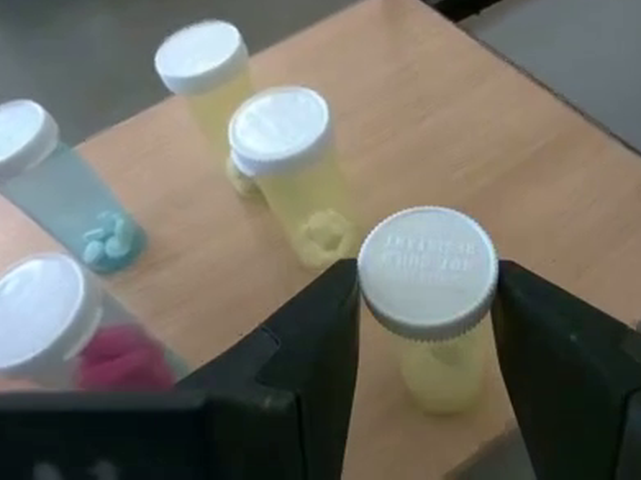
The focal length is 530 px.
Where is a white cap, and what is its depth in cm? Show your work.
Pixel: (427, 253)
Edges: (359, 273), (497, 273)
Size in the image = 497 - 359 = 138 px
Physical size ≈ 2.5 cm
Distance = focal length · physical size / size in the image = 530 · 2.5 / 138 = 9.6 cm
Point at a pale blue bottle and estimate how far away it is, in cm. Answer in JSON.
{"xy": [10, 154], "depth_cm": 14.2}
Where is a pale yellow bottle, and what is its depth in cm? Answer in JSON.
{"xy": [281, 126], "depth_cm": 13.4}
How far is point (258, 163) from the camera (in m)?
0.130
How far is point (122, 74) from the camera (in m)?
1.771
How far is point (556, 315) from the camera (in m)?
0.079
